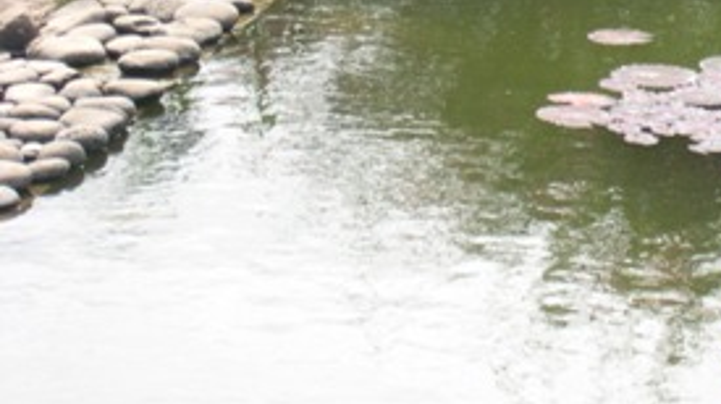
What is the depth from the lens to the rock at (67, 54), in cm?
764.1
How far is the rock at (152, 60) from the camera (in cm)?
765.2
